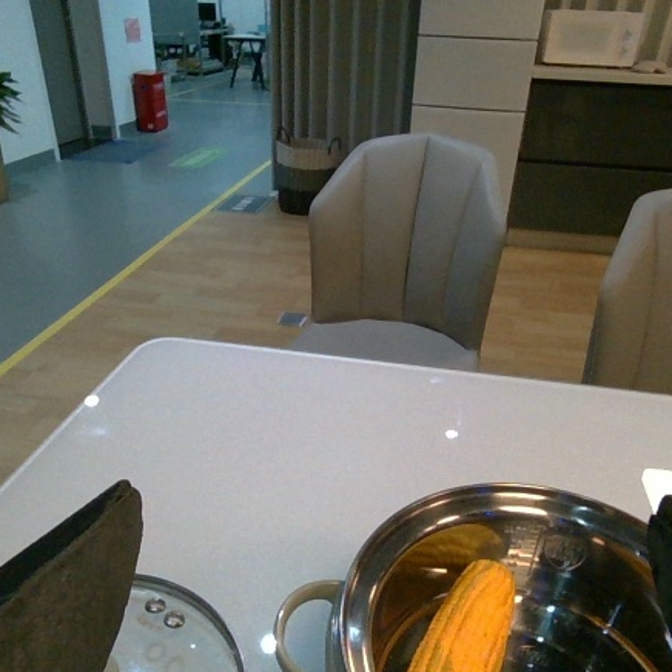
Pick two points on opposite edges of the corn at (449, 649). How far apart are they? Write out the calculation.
Real size ≈ 4.7 cm
Opposite edges: (420, 641), (502, 665)
Apparent size = √((502 − 420)² + (665 − 641)²) = 85 px
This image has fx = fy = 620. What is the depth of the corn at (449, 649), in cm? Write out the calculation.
Depth = focal length × real size / apparent size = 620 × 4.7 / 85 = 34.3 cm
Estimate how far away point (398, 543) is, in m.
0.383
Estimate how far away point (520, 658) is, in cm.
41.7
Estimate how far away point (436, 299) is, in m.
1.543
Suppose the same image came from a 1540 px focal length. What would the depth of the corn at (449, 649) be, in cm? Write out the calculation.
Depth = focal length × real size / apparent size = 1540 × 4.7 / 85 = 85.2 cm
